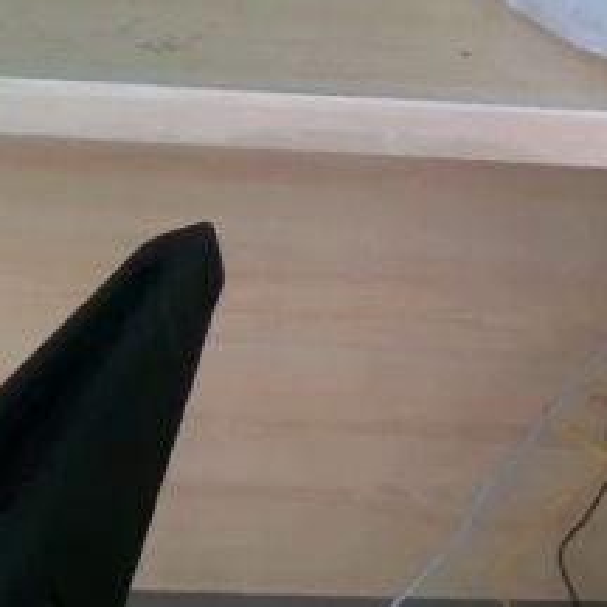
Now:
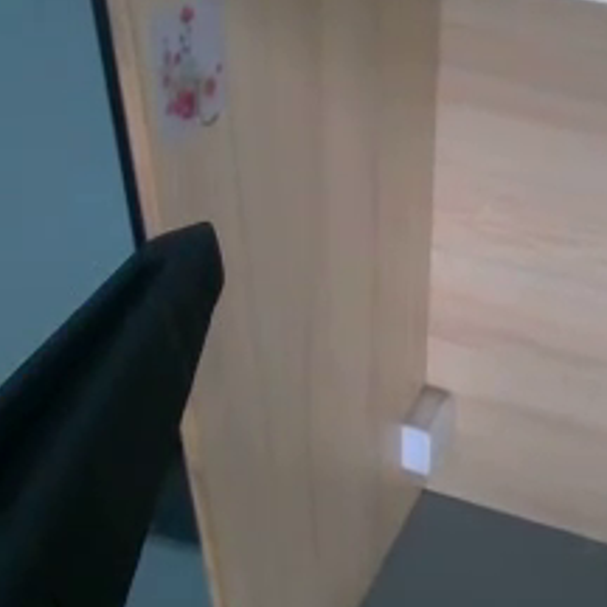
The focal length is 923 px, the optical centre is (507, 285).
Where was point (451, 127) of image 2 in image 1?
out of view
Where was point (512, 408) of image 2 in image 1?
hidden
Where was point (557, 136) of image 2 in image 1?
[41, 181]
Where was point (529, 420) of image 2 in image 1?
hidden
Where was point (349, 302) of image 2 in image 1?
out of view
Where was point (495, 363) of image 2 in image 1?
hidden
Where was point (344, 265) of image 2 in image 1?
out of view
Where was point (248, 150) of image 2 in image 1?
out of view
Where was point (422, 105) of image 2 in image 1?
out of view
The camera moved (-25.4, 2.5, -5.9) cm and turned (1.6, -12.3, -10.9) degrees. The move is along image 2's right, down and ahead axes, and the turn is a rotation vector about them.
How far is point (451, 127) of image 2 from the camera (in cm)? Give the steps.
Same point in image 1: out of view, so can't triangulate
Depth ≈ 94.4 cm
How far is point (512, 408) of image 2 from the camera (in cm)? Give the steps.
Same point in image 1: hidden, so can't triangulate
Depth ≈ 113.1 cm
